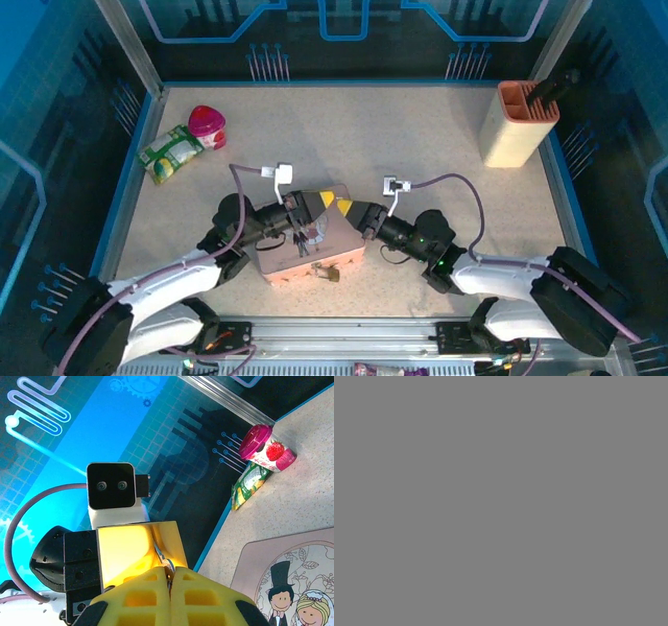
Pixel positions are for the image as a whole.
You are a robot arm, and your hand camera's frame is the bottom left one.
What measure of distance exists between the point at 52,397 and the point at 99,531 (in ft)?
2.486

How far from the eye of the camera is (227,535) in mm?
595

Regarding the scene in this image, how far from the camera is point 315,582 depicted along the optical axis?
186 millimetres

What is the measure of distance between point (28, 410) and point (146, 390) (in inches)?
15.67

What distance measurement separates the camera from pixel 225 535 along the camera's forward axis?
1.980ft

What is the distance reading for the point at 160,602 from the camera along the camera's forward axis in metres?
0.063

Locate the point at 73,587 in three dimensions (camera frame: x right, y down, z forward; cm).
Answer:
(-7.0, 6.3, 15.1)

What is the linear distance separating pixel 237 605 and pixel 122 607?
3.5 cm

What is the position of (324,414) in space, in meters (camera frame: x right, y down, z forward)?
(0.364, -0.207, 0.471)

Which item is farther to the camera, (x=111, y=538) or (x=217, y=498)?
(x=217, y=498)

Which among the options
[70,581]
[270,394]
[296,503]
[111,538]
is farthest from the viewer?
[270,394]

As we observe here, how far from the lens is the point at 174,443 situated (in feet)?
2.403

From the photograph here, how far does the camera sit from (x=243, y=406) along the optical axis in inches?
29.39

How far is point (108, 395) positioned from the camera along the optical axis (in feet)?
2.321

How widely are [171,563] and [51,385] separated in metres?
0.821

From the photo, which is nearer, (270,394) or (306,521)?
(306,521)

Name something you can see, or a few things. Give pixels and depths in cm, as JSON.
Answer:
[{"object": "key", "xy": [166, 562], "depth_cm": 9.6}]

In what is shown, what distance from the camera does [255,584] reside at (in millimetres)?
254
